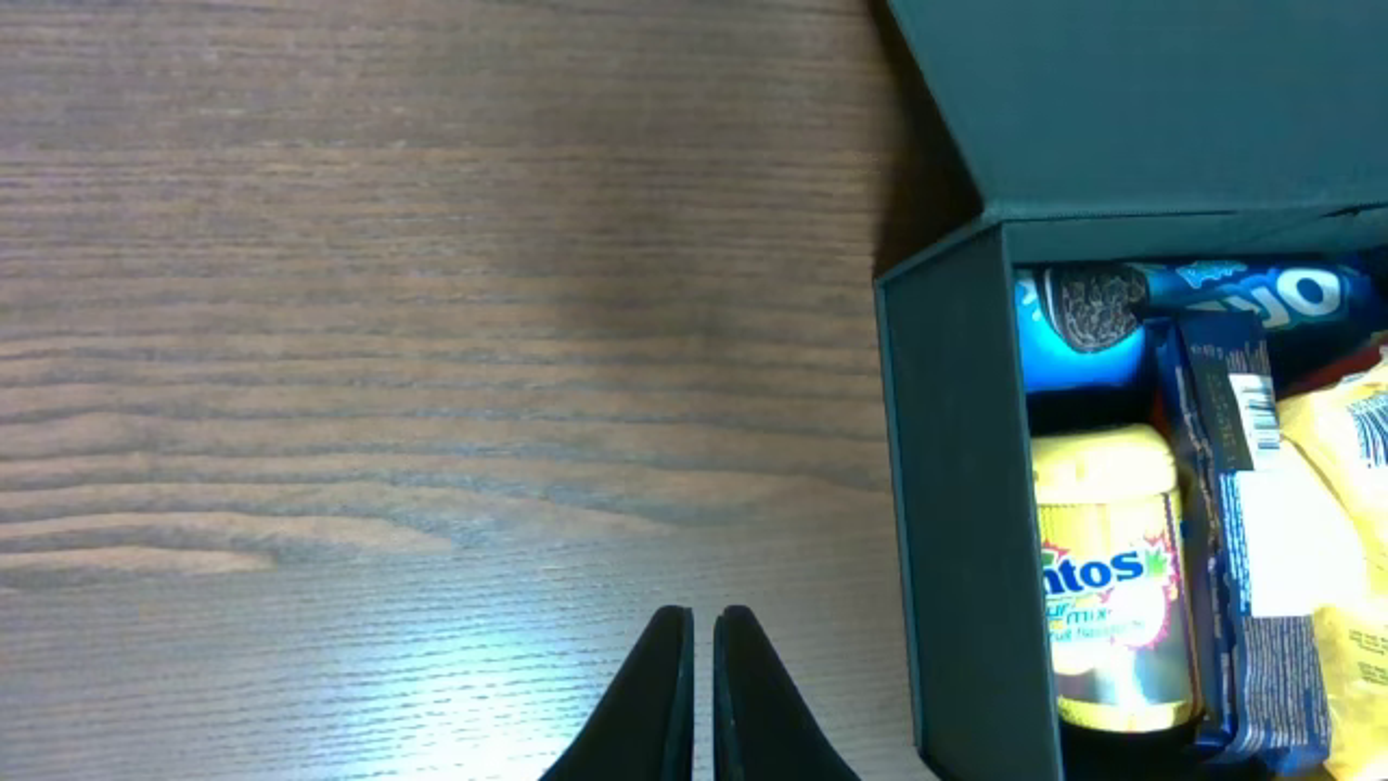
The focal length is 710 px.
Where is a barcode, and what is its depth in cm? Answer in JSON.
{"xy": [1250, 387], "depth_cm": 21.3}
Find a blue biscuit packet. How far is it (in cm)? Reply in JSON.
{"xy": [1265, 723], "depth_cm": 19.5}
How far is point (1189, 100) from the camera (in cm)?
22.3
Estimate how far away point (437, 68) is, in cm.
25.1
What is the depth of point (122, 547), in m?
0.227
